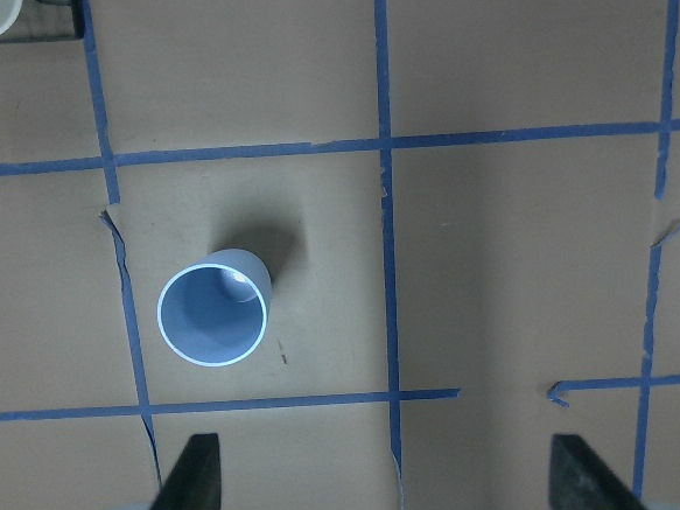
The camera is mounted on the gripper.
[request] In this photo, does point (26, 19) lie less than 30 centimeters from the point the shot was taken from? Return a boolean.
[reply] False
[request] Tell me the distance from the viewpoint to point (242, 487). Round it.
[reply] 55 centimeters
[request] What is the depth value of point (366, 349)? Round it.
[reply] 51 centimeters
[request] In the actual world, point (242, 487) is how far from point (30, 447)? Round it.
[reply] 21 centimeters
[request] please estimate depth for point (618, 452)
Round it.
[reply] 54 centimeters
[request] Which is closer to the camera if you compare point (30, 447) and point (61, 48)?
[reply] Point (61, 48)
